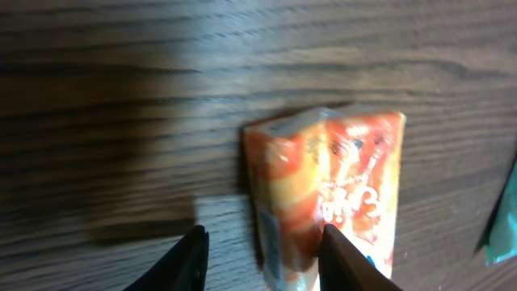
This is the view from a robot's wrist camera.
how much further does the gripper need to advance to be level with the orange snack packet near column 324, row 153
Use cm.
0.9 centimeters.
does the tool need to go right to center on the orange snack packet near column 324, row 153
Yep.
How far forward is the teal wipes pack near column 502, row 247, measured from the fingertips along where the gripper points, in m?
0.059 meters.
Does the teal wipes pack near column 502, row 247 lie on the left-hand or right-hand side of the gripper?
Right.
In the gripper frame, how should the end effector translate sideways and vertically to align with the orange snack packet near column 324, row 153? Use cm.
2.3 centimeters right, 3.0 centimeters up.
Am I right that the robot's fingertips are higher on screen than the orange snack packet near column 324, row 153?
Nope.
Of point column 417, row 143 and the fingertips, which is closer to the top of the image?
Point column 417, row 143.
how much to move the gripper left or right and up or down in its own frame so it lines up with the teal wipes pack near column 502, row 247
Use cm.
16.6 centimeters right, 6.8 centimeters down.
